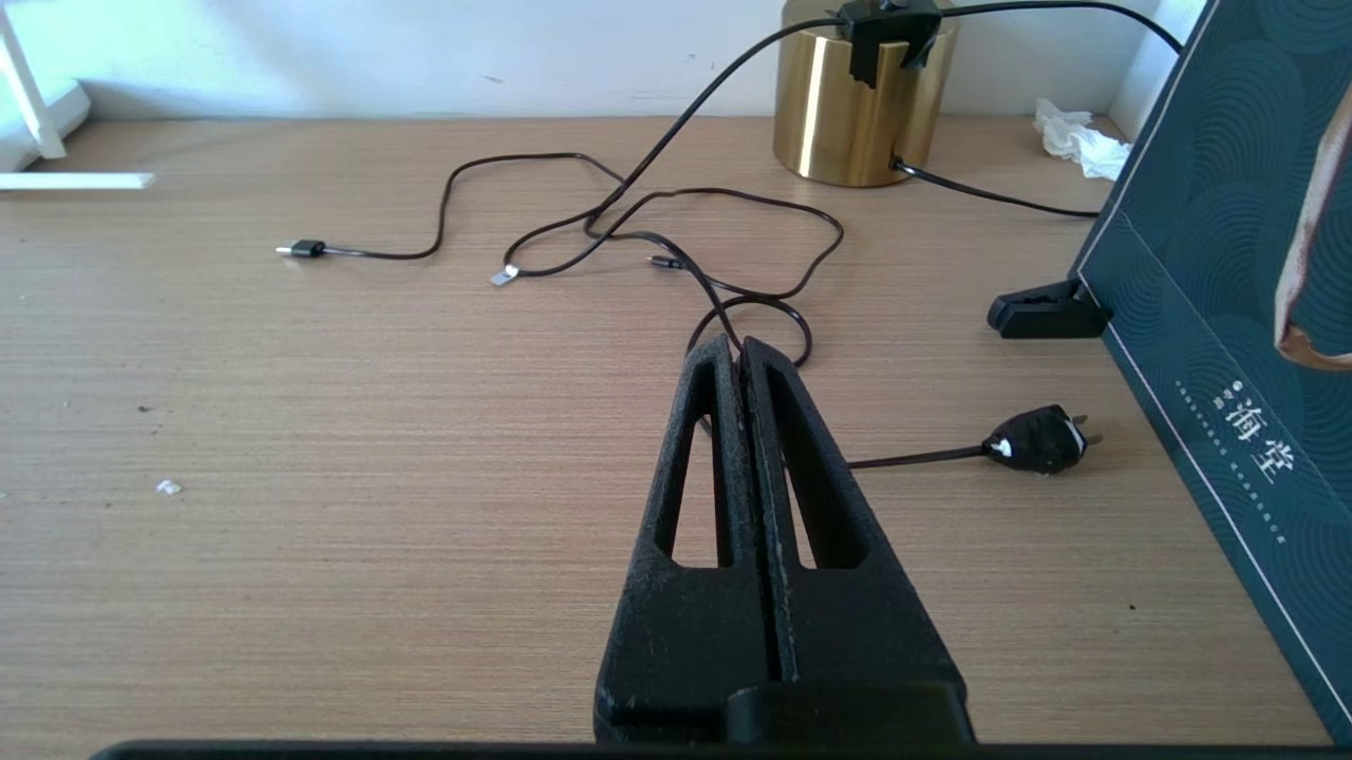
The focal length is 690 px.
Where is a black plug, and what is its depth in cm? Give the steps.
Pixel: (1039, 441)
Edge pixels: (988, 458), (1081, 431)
Apparent size = √((1081 - 988)² + (458 - 431)²) = 97 px
Physical size ≈ 4.6 cm
Distance = focal length × physical size / apparent size = 690 × 4.6 / 97 = 32.7 cm
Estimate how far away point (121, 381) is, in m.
0.380
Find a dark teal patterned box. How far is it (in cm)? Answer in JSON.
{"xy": [1213, 262], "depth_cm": 31.9}
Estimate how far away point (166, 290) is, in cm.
43.3
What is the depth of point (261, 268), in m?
0.448
